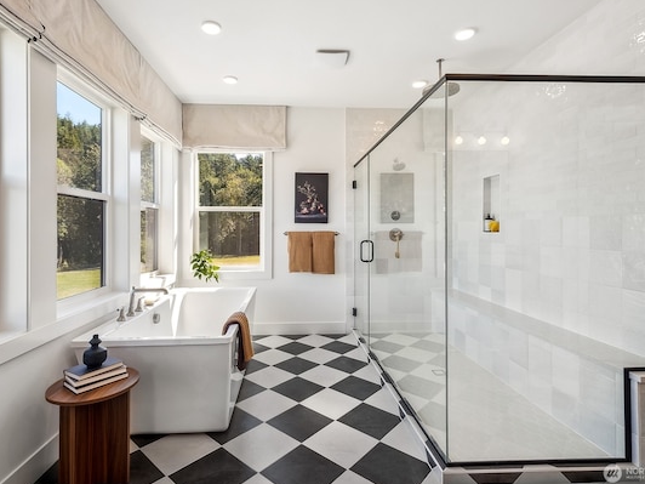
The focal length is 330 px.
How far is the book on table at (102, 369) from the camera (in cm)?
149.0
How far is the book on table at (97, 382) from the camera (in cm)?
147.4
